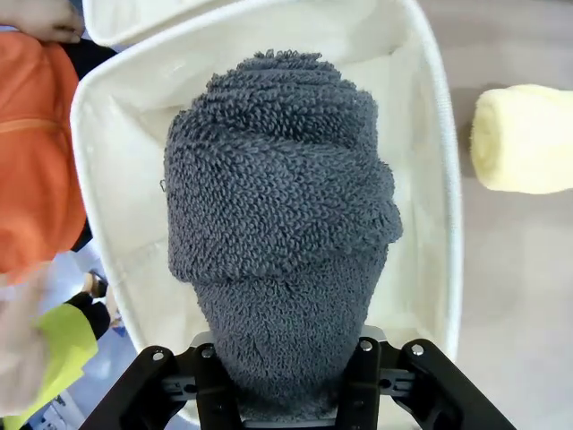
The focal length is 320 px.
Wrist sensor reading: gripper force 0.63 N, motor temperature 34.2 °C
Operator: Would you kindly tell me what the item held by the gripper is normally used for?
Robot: Drying or wiping things
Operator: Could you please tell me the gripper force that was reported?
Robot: The reported gripper force is 0.63 N.
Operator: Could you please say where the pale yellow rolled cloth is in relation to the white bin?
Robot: The pale yellow rolled cloth is next to the white bin, on its right.
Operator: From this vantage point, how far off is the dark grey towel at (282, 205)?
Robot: About 75 mm
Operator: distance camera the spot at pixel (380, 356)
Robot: About 101 mm
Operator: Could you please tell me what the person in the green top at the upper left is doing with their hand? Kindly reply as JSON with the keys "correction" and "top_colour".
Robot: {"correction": "The top at the upper left is not green.", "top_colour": "orange"}
